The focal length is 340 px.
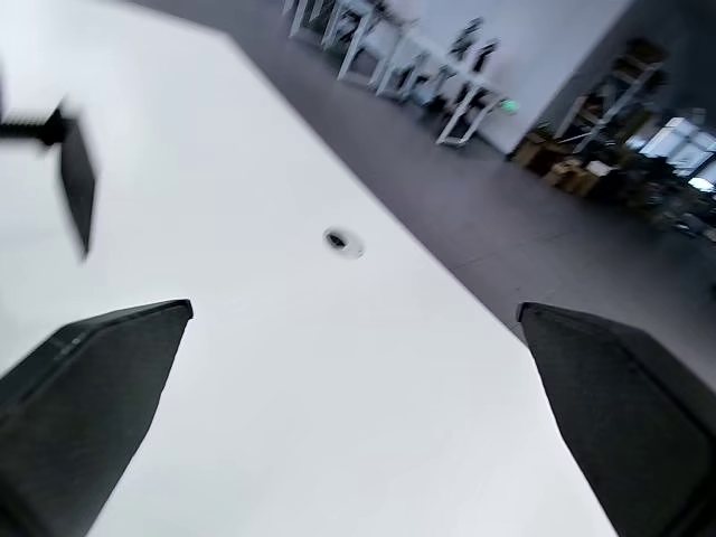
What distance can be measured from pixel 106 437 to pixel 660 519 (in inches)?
3.85

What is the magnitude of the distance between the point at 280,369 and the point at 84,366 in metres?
0.223

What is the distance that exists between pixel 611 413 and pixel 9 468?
0.320ft

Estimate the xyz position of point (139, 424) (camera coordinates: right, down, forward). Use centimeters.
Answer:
(-4.9, 3.1, 7.6)

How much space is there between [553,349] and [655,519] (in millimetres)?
37

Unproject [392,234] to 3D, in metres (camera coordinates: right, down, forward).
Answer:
(0.056, -0.084, 0.531)

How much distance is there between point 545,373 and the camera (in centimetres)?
8.7

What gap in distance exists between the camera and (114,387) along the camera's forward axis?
0.067 m

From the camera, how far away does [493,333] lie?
435 millimetres

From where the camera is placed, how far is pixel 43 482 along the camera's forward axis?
0.165ft

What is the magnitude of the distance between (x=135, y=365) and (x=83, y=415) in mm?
16

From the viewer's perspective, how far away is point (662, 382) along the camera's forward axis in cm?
5.4

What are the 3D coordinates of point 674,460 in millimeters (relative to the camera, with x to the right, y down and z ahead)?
(49, 27, 51)

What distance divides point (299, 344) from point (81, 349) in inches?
9.73

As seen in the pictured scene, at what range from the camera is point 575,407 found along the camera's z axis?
75 mm

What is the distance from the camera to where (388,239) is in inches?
20.09

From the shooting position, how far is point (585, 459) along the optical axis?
0.237ft

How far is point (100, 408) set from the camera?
0.063 m
